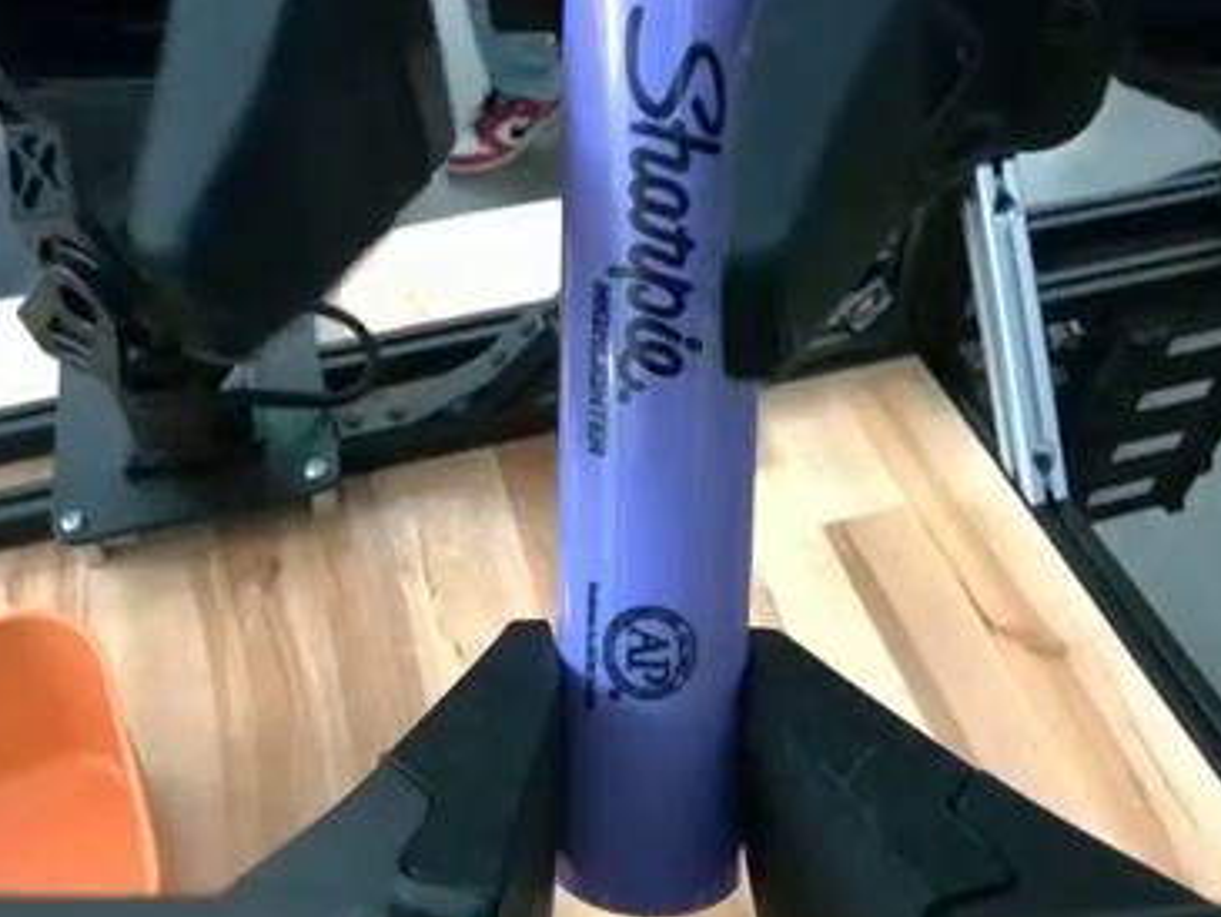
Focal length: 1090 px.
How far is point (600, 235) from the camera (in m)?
0.088
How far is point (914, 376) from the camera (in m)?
0.552
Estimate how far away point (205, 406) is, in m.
0.468
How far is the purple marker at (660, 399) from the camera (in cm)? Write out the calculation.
Actual span: about 1.6 cm
Opposite edges: (563, 398), (757, 400)
Apparent span = sqrt((757 - 563)^2 + (400 - 398)^2) = 194 px
Depth = focal length * actual span / apparent span = 1090 * 1.6 / 194 = 9.0 cm
